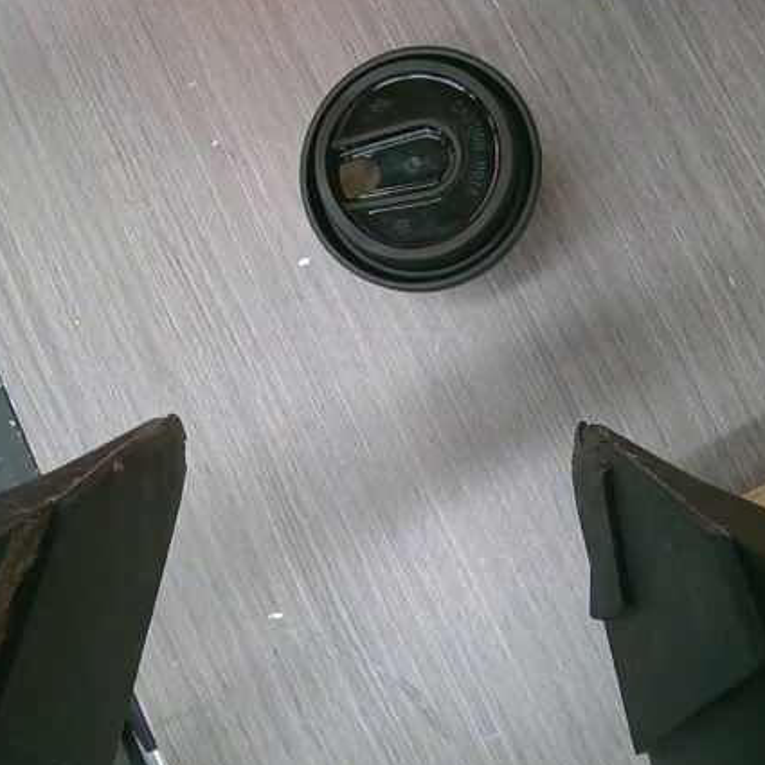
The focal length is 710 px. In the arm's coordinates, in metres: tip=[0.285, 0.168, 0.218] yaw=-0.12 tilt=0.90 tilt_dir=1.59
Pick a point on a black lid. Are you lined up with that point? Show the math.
Black lid: at (422, 148)
Spot straight below the gripper: (448, 398)
Error right in the picture ≈ -0.001 m
Error up in the picture ≈ 0.093 m
Picture right, in the arm's axes = (cos(yaw), sin(yaw)) = (cos(-0.12), sin(-0.12)) = (0.993, -0.120)
Picture up, in the arm's axes = (-sin(yaw), cos(yaw)) = (0.120, 0.993)
Move = error right × picture right + error up × picture up = -0.001 × (0.993, -0.120) + 0.093 × (0.120, 0.993) = (0.010, 0.092) m
New position = tip + move = (0.285, 0.168) + (0.010, 0.092) = (0.295, 0.260) m
Length of the move = √(0.010² + 0.092²) = 0.093 m
Lined up (within 0.02 m)? 0.093 ≥ 0.02, so no
